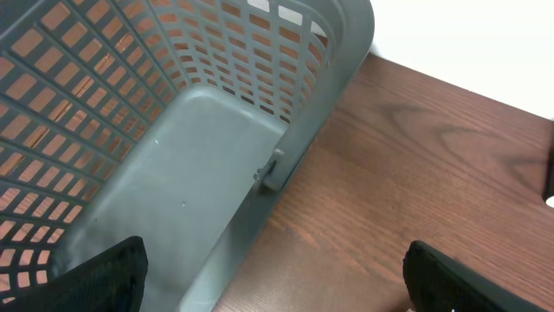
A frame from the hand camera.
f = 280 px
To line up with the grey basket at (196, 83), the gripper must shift left.
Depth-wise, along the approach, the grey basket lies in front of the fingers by 39.2 centimetres.
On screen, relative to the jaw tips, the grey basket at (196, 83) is higher.
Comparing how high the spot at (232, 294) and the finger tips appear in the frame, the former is lower.
